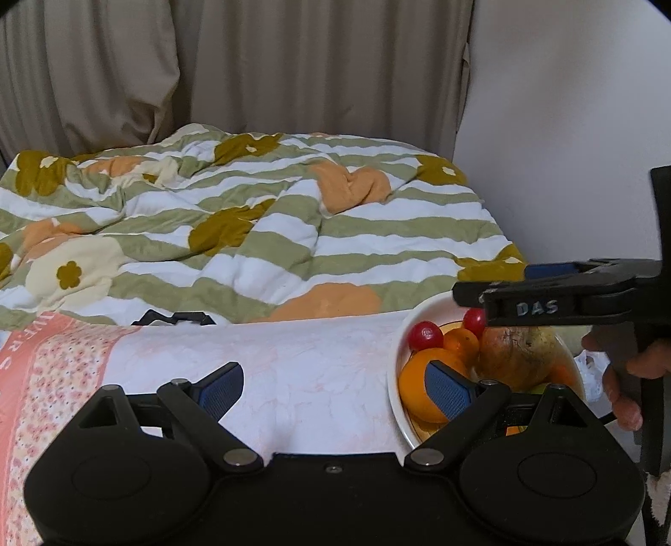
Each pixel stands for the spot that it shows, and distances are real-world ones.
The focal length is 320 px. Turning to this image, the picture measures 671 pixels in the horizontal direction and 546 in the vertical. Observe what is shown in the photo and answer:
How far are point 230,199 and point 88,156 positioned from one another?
0.757 m

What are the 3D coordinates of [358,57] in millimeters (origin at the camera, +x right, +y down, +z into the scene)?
(90, -836, 1024)

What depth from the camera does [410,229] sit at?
2.390 feet

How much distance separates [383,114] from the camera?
1233mm

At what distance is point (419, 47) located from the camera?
100.1cm

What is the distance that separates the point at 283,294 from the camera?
55.0cm

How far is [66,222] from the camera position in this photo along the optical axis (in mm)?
612

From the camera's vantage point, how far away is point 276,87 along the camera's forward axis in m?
1.087

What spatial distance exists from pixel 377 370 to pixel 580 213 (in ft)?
2.396

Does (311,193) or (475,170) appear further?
(475,170)

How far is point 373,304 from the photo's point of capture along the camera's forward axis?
498 mm

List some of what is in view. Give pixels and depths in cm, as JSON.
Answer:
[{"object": "brownish mango", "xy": [517, 355], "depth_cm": 21.5}, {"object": "white bowl", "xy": [402, 338], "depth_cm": 25.0}, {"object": "striped flowered quilt", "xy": [250, 219], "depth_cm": 68.0}]

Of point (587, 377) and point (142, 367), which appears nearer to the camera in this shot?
point (142, 367)

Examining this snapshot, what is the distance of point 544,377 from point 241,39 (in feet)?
4.282

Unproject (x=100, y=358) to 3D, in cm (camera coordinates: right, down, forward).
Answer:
(-22.8, 7.8, 23.7)

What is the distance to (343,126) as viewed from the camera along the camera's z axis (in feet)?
4.095

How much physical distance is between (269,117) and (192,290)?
3.138ft

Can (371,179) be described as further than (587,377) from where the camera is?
Yes
